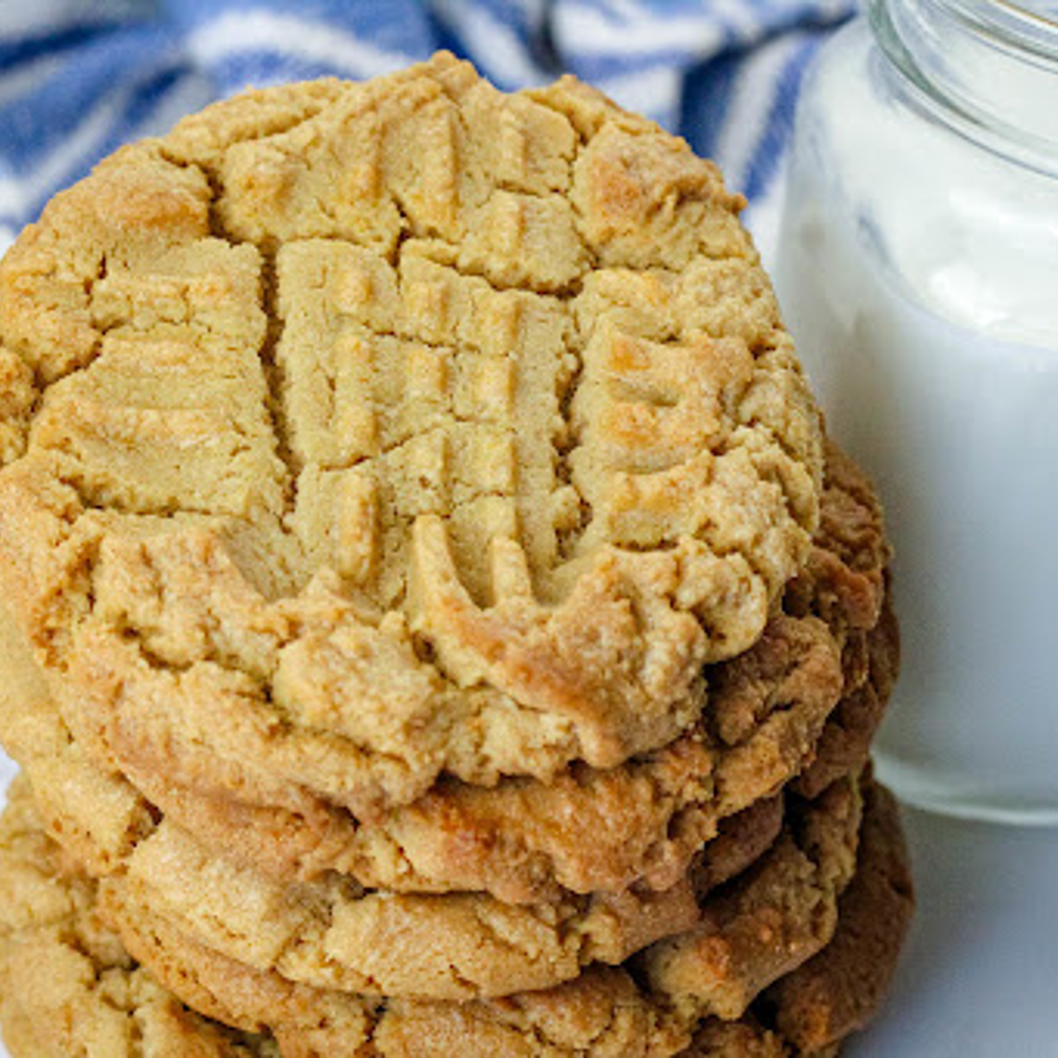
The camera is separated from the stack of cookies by 9 in.
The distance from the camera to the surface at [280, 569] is 9 in.
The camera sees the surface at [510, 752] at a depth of 9 in.
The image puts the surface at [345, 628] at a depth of 9 in.
